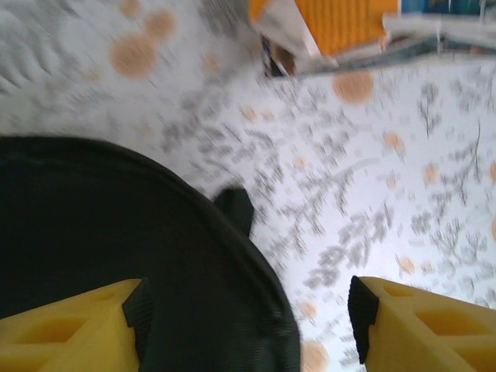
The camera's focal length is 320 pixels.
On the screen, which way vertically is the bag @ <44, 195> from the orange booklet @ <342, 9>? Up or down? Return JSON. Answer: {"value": "down"}
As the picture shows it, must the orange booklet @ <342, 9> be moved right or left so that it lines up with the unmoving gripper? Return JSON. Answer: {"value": "left"}
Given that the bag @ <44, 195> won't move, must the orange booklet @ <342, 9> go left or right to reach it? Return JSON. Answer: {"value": "left"}
